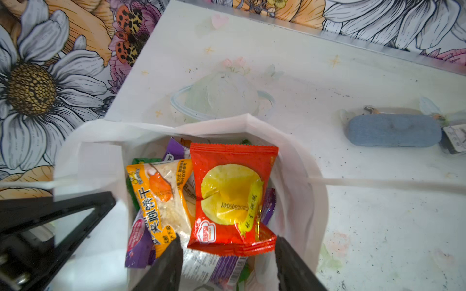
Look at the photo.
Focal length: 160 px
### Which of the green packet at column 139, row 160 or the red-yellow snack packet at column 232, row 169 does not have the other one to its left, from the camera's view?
the green packet

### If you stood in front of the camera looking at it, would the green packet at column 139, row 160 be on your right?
yes

